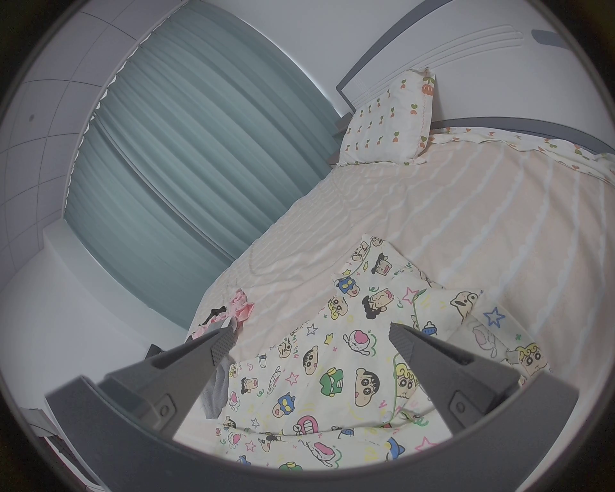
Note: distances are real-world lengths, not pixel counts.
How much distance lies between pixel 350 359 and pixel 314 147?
155.6 centimetres

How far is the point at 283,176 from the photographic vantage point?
137.7 centimetres

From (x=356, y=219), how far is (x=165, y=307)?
8.702 feet

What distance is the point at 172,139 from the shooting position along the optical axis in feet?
3.38

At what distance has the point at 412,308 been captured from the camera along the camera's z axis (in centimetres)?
19.4

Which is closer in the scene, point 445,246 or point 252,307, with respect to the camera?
point 445,246

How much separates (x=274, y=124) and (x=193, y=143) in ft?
2.34

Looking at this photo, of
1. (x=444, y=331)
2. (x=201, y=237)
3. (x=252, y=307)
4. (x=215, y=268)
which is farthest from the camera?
(x=215, y=268)

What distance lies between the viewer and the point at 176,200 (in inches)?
50.10

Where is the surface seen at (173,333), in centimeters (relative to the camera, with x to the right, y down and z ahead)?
(-196.0, 128.5, 184.2)

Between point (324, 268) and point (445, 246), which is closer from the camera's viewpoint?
point (445, 246)

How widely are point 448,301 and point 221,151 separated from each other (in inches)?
63.45

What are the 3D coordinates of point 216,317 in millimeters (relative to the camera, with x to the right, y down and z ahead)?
(-388, 304, 620)

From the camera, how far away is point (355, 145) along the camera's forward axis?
2.585 ft

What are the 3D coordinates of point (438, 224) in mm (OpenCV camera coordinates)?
(260, -44, 275)

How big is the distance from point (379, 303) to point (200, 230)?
1675 mm

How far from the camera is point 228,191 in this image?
4.407 ft

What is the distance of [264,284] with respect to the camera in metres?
0.60

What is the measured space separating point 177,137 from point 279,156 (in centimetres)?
94.4

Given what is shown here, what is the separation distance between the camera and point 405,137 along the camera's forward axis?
1.516 ft

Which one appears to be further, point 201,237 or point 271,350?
point 201,237

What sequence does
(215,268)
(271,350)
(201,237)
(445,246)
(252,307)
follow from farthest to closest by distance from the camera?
(215,268), (201,237), (252,307), (271,350), (445,246)

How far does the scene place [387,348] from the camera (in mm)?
206
